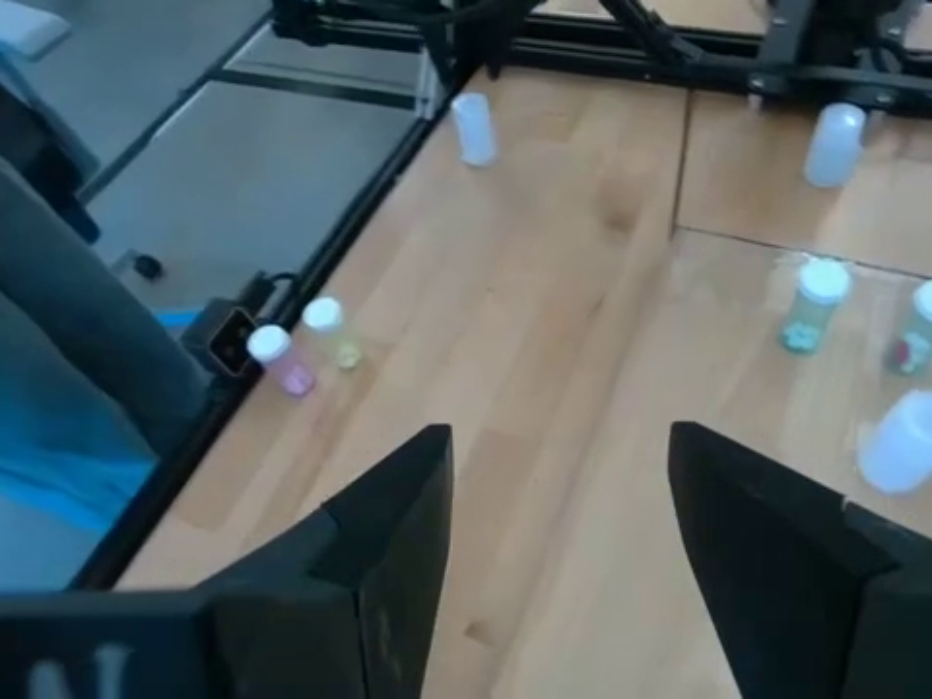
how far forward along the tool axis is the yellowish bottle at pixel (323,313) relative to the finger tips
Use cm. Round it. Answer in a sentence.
To be level with the yellowish bottle at pixel (323,313), the gripper must still advance 33 cm.
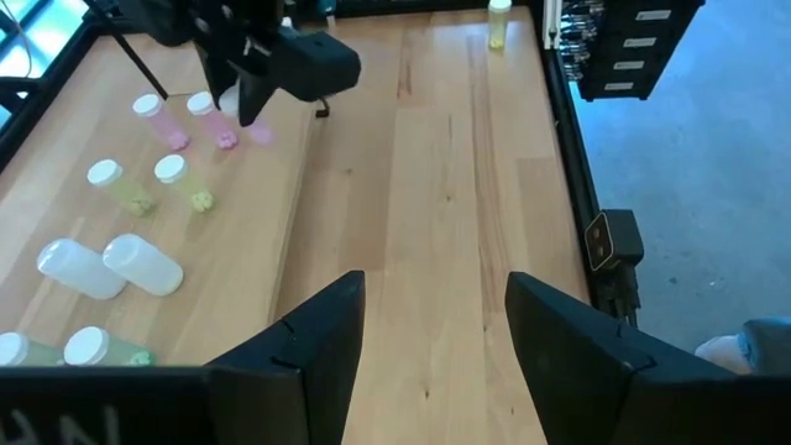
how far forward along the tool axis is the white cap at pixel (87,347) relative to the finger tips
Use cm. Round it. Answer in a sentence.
To be level with the white cap at pixel (87,347), the gripper must still advance 13 cm.
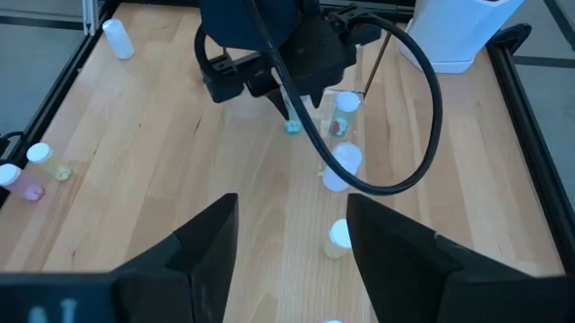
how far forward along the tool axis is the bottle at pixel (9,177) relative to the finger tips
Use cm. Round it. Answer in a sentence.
To be level with the bottle at pixel (9,177), the gripper must still advance 24 cm.
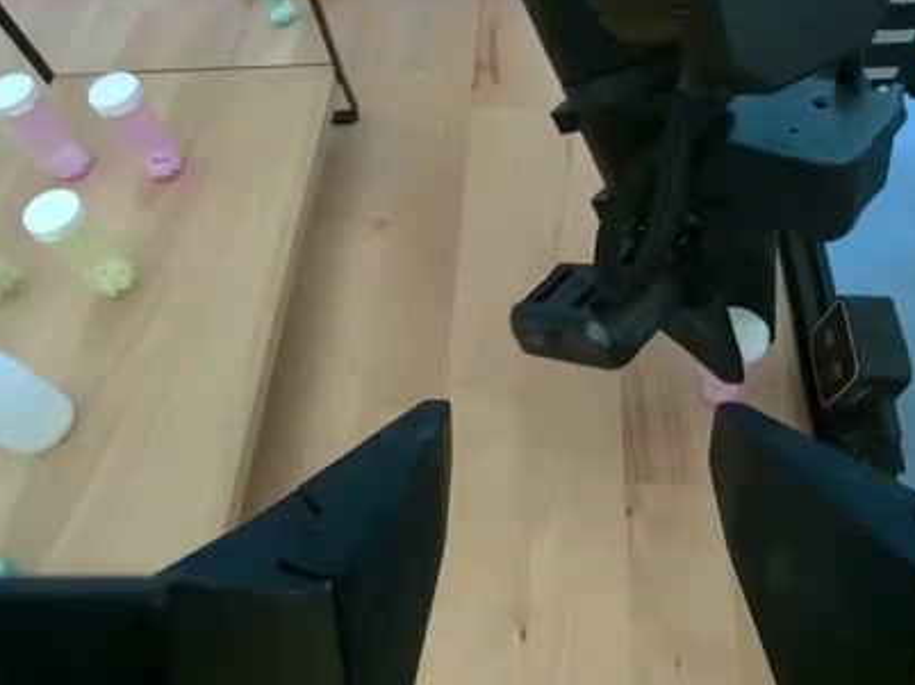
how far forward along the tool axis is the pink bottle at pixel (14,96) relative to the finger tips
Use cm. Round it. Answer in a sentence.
To be level with the pink bottle at pixel (14,96), the gripper must still advance 31 cm.
